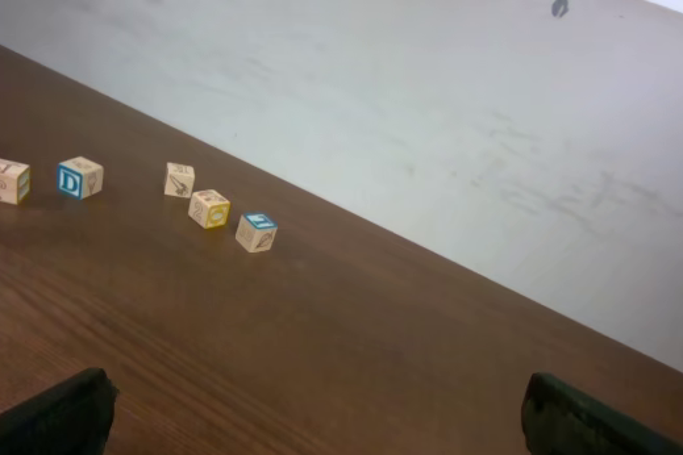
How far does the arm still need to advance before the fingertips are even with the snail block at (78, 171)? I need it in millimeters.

The snail block at (78, 171) lies ahead of the gripper tips, along the gripper axis, by 339mm.

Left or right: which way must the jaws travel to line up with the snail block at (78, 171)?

From the hand's current position, the snail block at (78, 171) is to the left.

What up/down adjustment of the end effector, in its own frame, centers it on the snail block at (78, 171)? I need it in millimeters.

The TCP, moving up or down in the gripper's frame to center on the snail block at (78, 171), needs to go 47mm down.

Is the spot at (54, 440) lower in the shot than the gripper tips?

Yes.

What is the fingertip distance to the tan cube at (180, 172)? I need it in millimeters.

The straight-line distance between the gripper tips and the tan cube at (180, 172) is 446mm.

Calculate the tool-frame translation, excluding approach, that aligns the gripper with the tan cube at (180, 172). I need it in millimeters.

To center the tan cube at (180, 172) on the tool axis, the gripper moves 161mm left and 69mm down.

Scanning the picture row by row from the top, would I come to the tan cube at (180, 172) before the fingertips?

Yes.

